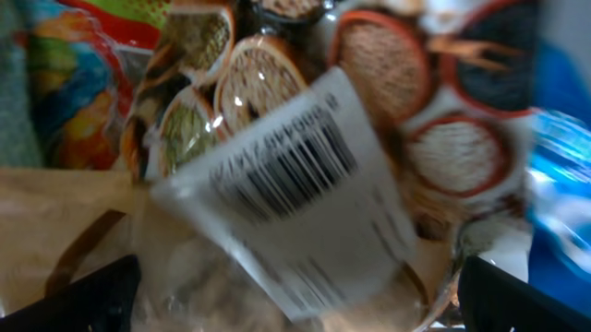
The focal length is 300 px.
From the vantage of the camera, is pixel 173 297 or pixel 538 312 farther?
pixel 173 297

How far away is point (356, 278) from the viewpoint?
0.284ft

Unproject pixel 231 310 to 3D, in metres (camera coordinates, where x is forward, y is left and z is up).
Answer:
(0.090, 0.020, -0.043)

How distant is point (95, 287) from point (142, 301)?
21 millimetres

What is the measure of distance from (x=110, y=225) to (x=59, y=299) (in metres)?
0.026

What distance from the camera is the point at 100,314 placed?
0.073 m

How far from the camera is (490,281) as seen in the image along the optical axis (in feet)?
0.247

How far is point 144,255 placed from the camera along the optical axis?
8.9 cm

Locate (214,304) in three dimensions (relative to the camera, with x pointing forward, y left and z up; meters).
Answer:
(0.090, 0.025, -0.041)

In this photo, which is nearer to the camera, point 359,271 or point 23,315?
point 23,315

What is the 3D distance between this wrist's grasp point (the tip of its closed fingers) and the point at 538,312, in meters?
0.061

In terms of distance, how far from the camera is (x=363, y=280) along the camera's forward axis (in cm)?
8.7

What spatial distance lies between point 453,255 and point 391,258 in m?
0.019

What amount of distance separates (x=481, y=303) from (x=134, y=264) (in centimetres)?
9.7

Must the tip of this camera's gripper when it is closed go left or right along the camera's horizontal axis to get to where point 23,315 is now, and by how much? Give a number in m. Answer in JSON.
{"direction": "left", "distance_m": 0.053}

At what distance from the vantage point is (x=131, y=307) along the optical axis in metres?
0.086

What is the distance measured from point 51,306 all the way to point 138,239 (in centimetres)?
2.8

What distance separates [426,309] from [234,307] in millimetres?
57

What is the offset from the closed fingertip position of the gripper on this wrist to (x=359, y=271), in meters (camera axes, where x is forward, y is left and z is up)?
(-0.009, -0.019, 0.004)

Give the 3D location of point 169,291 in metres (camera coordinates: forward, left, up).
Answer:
(0.089, 0.038, -0.037)

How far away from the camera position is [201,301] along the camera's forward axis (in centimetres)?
8.9

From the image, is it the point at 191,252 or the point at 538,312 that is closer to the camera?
the point at 538,312

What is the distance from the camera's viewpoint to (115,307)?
0.079m

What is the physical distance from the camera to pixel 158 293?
0.291 feet
